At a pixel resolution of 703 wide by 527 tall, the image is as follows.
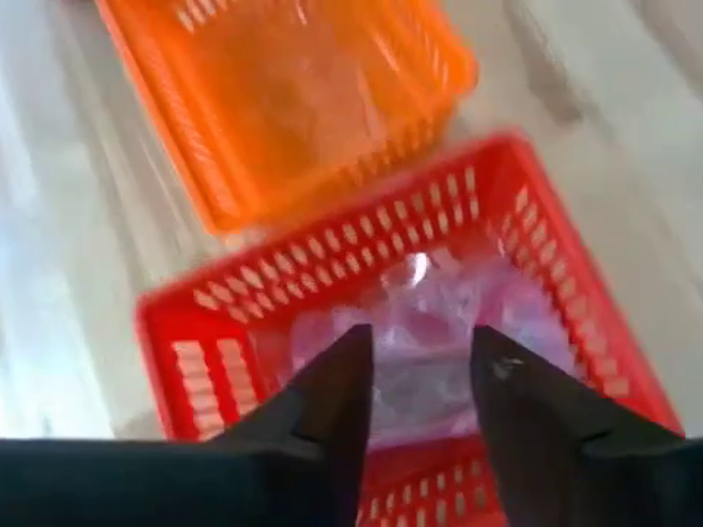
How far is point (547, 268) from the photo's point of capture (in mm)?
170

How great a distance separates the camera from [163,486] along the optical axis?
36 mm

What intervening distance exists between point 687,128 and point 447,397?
15.6 cm

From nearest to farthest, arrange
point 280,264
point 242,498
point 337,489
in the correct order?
point 242,498, point 337,489, point 280,264

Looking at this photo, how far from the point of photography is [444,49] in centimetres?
17.3

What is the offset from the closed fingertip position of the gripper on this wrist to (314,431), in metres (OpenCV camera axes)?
(-0.022, 0.001, -0.048)

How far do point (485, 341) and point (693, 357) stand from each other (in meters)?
0.141

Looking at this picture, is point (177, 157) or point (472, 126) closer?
point (177, 157)

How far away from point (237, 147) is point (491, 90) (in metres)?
0.126

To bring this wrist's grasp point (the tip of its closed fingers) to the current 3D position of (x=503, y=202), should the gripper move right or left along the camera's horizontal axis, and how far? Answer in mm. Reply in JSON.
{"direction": "right", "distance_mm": 41}

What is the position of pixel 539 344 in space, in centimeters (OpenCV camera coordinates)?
(7.4, 3.2, 18.2)

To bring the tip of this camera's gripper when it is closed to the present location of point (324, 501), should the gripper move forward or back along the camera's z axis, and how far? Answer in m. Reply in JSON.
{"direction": "back", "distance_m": 0.053}

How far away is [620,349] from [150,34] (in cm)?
23.5

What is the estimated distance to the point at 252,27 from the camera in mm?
256

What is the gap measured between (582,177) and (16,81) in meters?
0.320

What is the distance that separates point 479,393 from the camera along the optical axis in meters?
0.095

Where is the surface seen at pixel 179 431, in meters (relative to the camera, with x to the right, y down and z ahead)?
(-0.059, 0.058, 0.167)

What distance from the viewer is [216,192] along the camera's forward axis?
0.192 metres

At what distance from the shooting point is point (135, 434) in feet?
0.765

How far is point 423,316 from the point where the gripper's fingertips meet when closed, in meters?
0.091

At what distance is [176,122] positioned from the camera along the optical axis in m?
0.199

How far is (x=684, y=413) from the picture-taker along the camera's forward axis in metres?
0.176

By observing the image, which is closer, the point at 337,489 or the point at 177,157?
the point at 337,489

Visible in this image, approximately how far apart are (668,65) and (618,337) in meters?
0.142

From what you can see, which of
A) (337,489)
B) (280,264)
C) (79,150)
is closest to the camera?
(337,489)

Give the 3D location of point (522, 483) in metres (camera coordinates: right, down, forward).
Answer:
(0.028, 0.036, 0.076)

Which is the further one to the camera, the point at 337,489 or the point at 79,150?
the point at 79,150
